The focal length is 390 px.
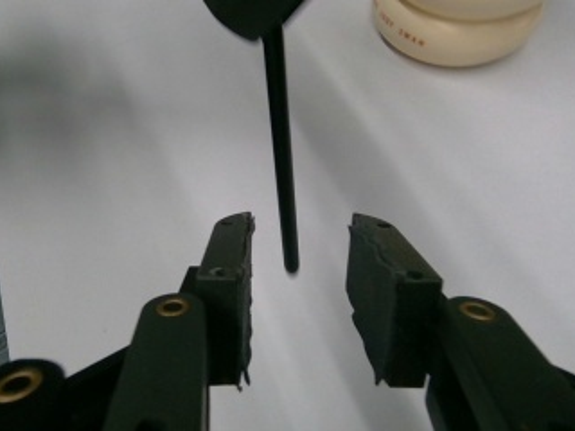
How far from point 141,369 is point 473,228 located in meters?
0.188

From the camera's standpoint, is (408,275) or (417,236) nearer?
(408,275)

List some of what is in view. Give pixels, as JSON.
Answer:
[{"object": "thin straight handle", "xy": [279, 162]}]

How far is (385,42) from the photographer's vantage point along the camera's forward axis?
0.883ft

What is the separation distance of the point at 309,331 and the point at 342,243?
0.047 metres

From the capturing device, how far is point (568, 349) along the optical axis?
0.577 feet

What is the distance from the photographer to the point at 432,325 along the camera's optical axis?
0.075 metres

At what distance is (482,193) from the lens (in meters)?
0.213

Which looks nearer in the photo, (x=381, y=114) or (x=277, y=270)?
(x=277, y=270)

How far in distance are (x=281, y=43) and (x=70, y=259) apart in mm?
166

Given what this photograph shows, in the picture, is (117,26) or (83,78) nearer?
(83,78)

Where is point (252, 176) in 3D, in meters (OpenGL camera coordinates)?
(-0.020, 0.022, -0.221)

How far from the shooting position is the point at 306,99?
24.7cm

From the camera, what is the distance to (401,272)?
7.6 cm

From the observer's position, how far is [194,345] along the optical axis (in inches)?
2.43

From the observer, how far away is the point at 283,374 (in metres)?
0.173

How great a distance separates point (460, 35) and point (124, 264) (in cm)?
22.7

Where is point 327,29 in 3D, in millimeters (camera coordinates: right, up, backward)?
(28, 131, -277)
